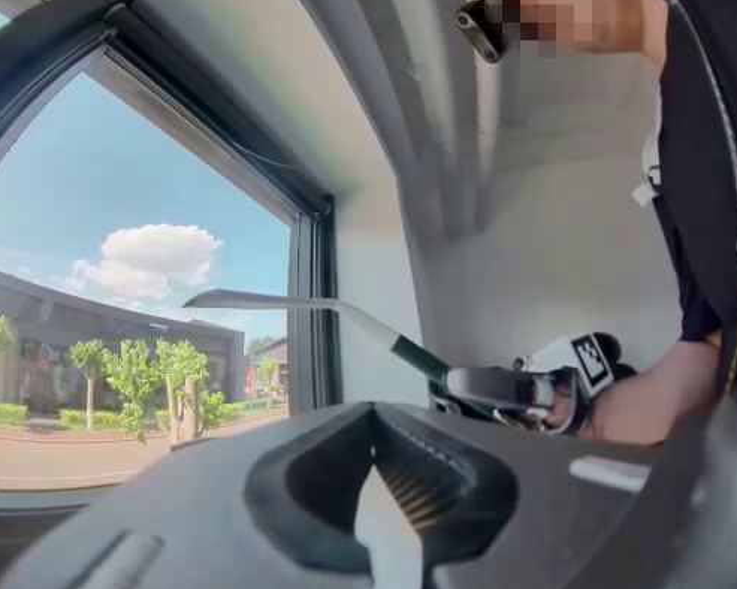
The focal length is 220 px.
Operator: What is the true 3D distance from point (429, 244) to point (201, 105)?
[a] 1640 mm
[b] 1152 mm
[c] 810 mm
Robot: a
Operator: What is the true 3D distance from point (275, 450) to point (238, 148)?
[a] 2200 mm
[b] 1161 mm
[c] 613 mm
[d] 324 mm
Robot: c
Operator: What is the true 3D distance from point (568, 259) to point (229, 202)?
[a] 1967 mm
[b] 1367 mm
[c] 2831 mm
[d] 950 mm
Robot: a
Operator: What depth would a depth sensor at the camera report for point (429, 244)?
[a] 542 mm
[b] 303 mm
[c] 1729 mm
[d] 968 mm
Robot: c
Operator: Checking: how far is point (229, 202) from my camera right now?
[a] 573 mm
[b] 2088 mm
[c] 1094 mm
[d] 3987 mm
Robot: a
Operator: How far is point (275, 450) from me, looking through this camera?
[a] 61 mm
[b] 34 mm
[c] 109 mm
Robot: a
Operator: Check whether the distance from the camera to point (201, 105) exceeds 200 mm.
[a] Yes
[b] No
Robot: a
